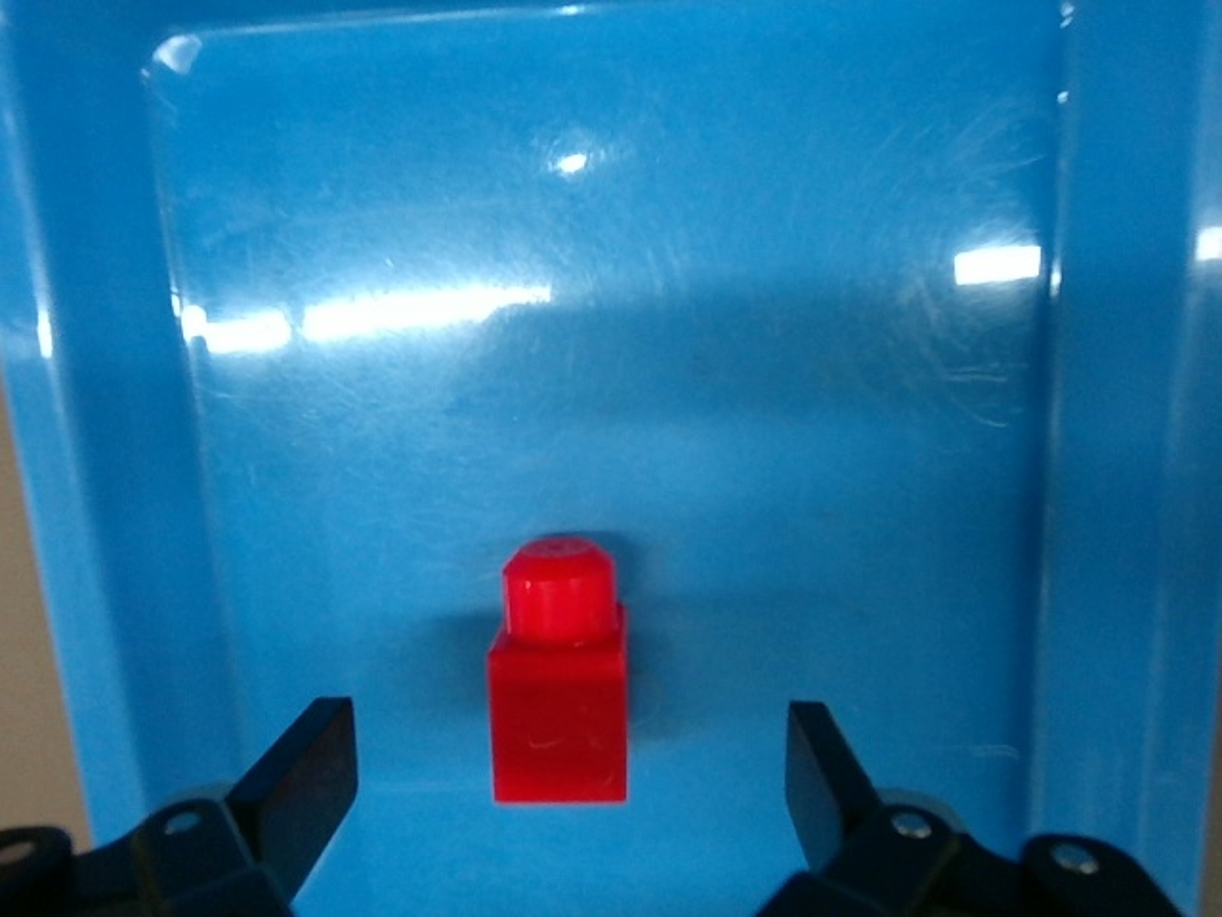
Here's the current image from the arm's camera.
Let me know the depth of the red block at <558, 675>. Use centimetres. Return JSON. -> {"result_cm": 16.4}
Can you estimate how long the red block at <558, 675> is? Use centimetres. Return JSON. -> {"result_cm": 6.1}
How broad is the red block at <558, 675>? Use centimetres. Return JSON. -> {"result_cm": 3.1}
